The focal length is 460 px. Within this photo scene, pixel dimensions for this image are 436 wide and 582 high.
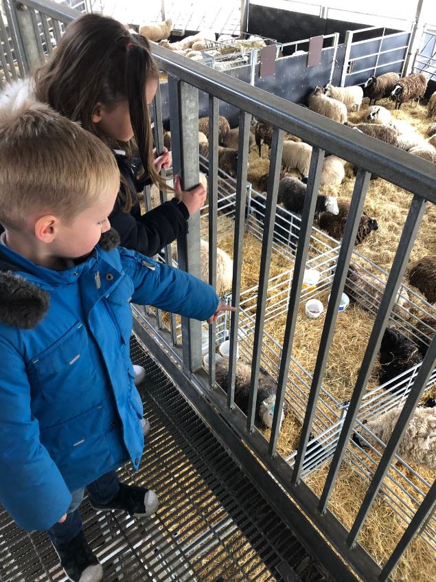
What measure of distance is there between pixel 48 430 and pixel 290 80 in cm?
722

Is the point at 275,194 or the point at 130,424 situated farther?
the point at 130,424

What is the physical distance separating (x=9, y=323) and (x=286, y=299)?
2.67 m

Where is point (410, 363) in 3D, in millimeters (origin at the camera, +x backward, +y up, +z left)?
(-2785, -445, -1175)

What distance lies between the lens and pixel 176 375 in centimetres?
198

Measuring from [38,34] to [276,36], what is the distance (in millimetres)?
8844

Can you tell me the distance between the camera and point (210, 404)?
1820 mm

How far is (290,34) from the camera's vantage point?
9.26 meters

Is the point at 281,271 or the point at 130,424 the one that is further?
the point at 281,271

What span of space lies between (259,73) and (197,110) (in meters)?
6.06

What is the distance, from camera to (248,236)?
171 inches

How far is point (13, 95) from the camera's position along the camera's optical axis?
0.98 m

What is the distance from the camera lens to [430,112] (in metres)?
7.17

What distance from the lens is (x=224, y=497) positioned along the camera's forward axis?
162 cm

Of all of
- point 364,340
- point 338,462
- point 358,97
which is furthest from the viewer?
point 358,97

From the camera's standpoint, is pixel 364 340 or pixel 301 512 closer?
pixel 301 512

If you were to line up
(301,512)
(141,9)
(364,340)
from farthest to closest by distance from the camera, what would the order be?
(141,9) → (364,340) → (301,512)

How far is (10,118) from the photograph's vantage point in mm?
895

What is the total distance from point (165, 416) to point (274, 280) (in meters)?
2.04

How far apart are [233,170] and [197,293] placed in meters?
3.92

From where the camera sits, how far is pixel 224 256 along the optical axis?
3416 mm

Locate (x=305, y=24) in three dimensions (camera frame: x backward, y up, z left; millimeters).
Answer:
(-8938, 5224, -1710)

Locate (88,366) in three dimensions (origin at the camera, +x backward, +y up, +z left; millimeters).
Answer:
(-1086, -180, 308)
